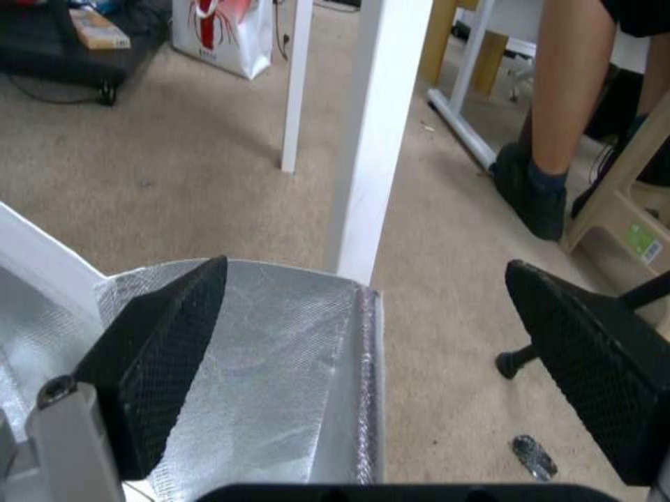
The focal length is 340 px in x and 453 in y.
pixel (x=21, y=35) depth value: 0.79 m
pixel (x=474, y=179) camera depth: 1.02 m
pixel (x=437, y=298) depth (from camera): 0.63 m
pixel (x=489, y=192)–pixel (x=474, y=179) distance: 0.06 m
